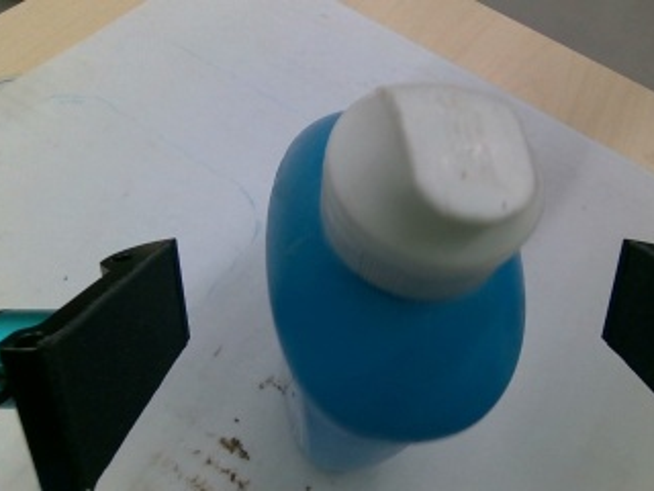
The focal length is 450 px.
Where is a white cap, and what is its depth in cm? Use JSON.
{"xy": [432, 207], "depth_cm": 5.2}
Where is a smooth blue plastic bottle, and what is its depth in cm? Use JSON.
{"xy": [401, 363], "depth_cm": 7.3}
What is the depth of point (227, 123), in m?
0.297
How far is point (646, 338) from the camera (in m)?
0.086
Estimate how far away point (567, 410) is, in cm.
23.9
